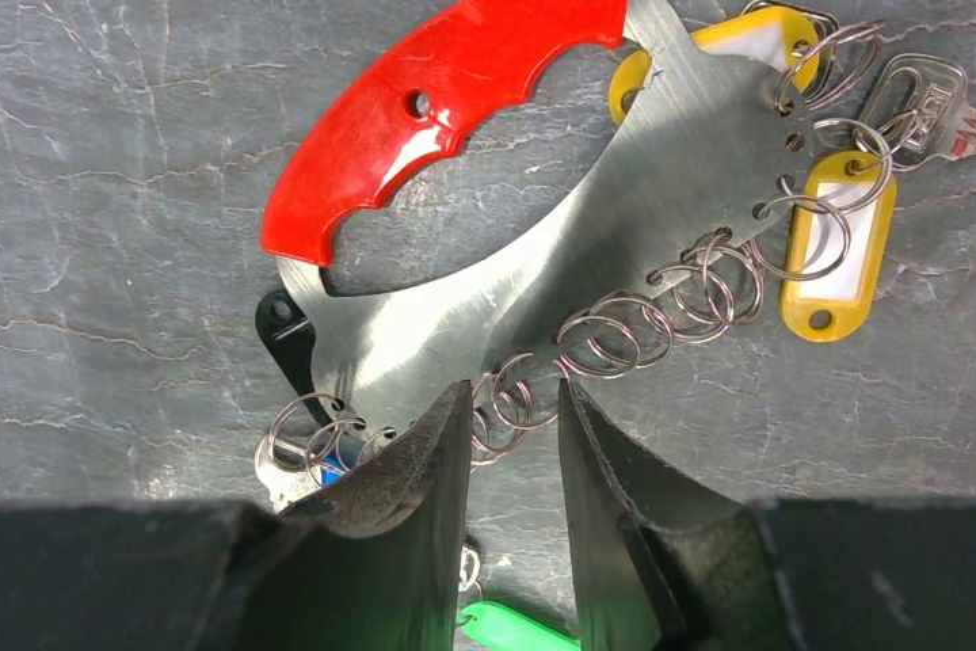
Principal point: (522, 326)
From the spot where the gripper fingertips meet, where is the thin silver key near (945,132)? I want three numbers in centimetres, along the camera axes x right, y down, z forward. (10.3, -6.4, -1.1)
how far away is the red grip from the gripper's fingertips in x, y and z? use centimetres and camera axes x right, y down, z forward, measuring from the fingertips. (-1.0, -8.2, -0.8)
